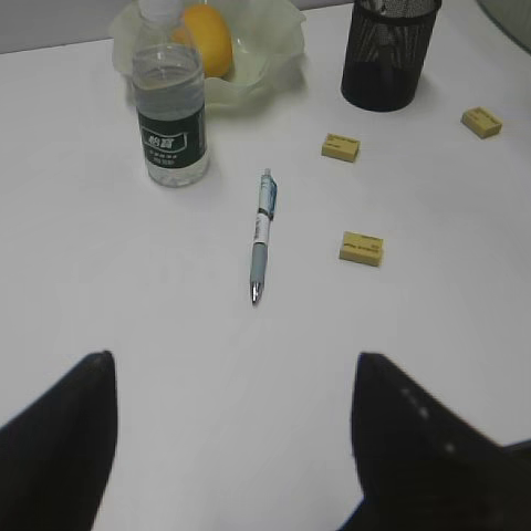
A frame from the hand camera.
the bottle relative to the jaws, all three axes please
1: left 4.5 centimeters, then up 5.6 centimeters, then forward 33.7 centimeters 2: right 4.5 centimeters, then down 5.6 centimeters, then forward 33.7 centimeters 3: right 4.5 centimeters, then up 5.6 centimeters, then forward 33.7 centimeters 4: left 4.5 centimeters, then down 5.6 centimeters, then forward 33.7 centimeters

1: left 4.5 centimeters, then up 5.6 centimeters, then forward 33.7 centimeters

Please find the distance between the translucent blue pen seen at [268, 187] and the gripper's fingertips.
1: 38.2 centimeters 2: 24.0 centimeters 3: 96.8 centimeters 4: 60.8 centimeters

1: 38.2 centimeters

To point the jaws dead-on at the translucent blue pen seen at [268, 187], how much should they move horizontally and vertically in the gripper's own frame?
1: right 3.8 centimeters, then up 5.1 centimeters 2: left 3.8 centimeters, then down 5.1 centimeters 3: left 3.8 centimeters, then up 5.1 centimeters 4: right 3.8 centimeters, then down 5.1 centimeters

4: right 3.8 centimeters, then down 5.1 centimeters

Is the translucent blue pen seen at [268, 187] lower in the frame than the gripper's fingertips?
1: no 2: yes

1: no

